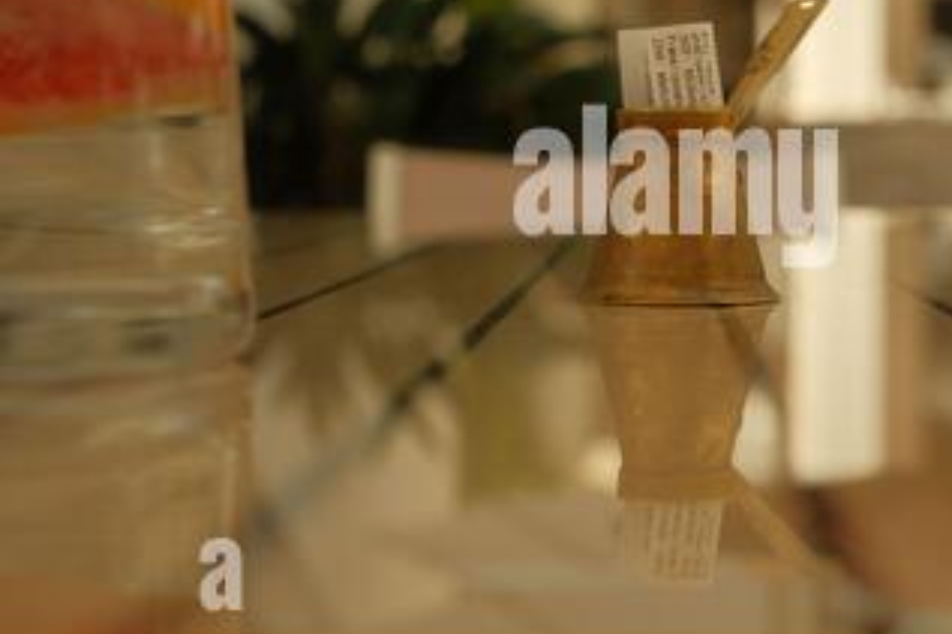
For the brass cup, the width is 7.1 centimetres.
The physical width of the white paper slip comes out to 3.6 centimetres.
Going straight from the brass cup seen at (680, 250) to the white paper slip seen at (671, 67) covers 6.6 centimetres.
